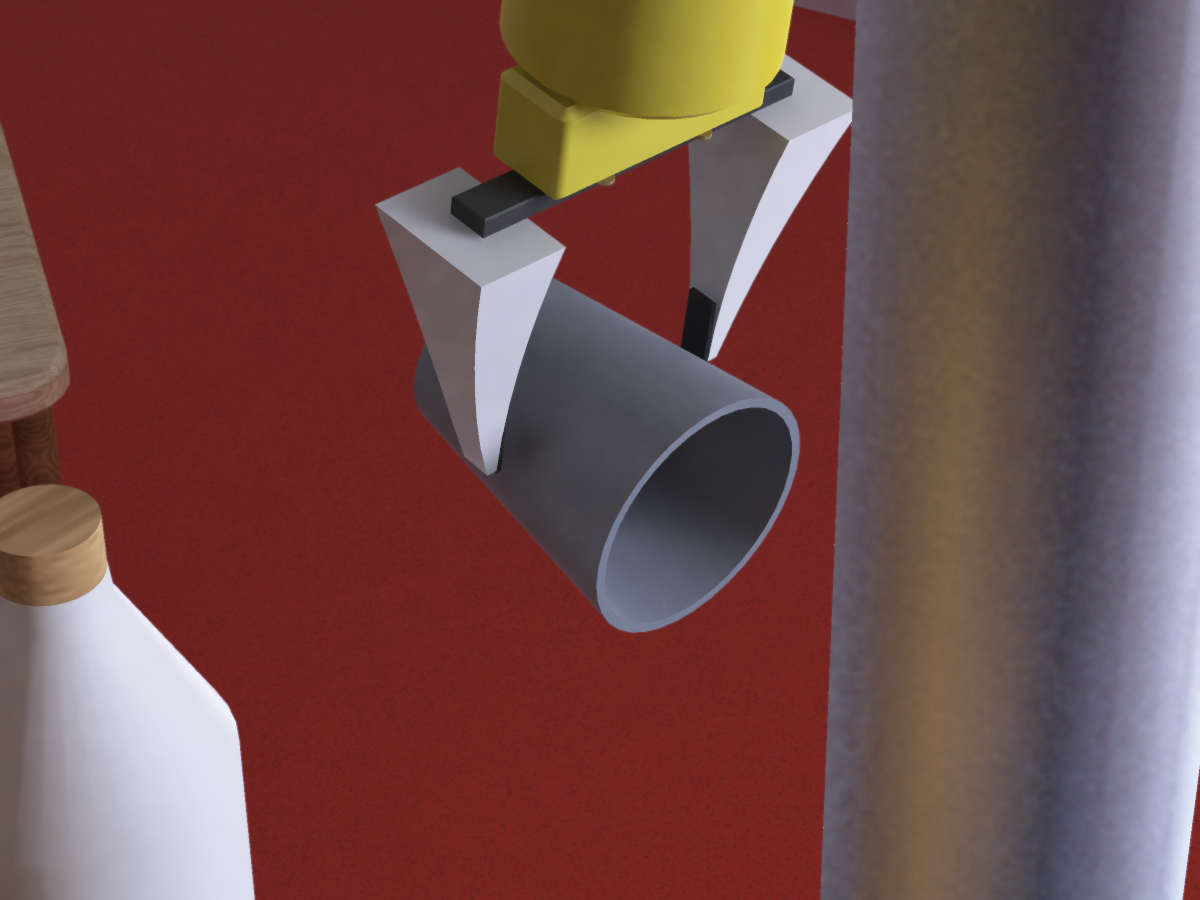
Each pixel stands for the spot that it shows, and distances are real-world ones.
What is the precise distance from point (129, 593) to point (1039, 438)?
87.91 inches

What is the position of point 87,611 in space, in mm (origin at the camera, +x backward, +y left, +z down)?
(-831, 130, 41)

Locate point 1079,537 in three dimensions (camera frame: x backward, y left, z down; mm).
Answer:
(-521, -76, 14)

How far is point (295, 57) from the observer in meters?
3.417

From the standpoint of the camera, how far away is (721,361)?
295.7 cm

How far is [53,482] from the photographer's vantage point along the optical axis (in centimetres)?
218.7

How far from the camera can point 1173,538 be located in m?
0.528

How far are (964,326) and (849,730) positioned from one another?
0.097m

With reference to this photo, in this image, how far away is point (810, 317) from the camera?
301.3 cm

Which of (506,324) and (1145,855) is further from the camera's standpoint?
(506,324)

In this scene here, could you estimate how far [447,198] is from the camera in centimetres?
81.6

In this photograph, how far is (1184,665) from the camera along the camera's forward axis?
548mm

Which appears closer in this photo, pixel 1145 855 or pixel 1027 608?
pixel 1027 608

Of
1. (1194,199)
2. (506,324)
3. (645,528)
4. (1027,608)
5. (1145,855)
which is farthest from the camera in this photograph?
(645,528)

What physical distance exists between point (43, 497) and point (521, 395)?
130 mm

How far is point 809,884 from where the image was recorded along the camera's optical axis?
7.896 feet

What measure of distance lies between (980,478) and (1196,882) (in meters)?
1.950

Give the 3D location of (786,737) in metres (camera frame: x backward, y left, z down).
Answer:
(-2.539, -0.144, 0.222)

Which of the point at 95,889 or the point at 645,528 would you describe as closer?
the point at 95,889

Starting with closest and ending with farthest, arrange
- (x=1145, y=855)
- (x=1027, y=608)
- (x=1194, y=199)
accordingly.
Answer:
(x=1194, y=199) < (x=1027, y=608) < (x=1145, y=855)

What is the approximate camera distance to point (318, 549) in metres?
2.738

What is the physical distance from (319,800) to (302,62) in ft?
3.749

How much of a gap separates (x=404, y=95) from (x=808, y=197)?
1.479 ft
